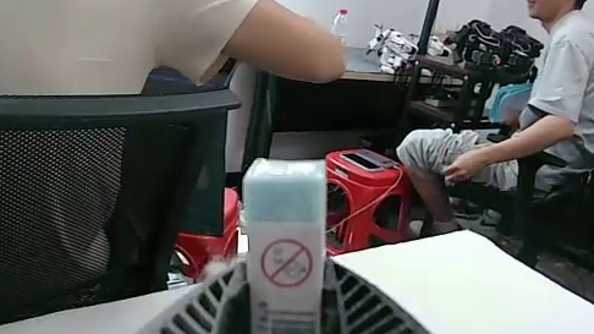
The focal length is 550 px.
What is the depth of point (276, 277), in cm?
11.9
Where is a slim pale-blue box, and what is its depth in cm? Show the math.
Position in the image: (285, 228)
Opposite edges: (251, 302), (320, 302)
Size in pixels = 320 - 251 = 69 px
Real size ≈ 1.5 cm
Distance = focal length × real size / size in pixels = 550 × 1.5 / 69 = 12.0 cm
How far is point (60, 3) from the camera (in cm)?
54.0
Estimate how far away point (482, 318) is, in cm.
54.6
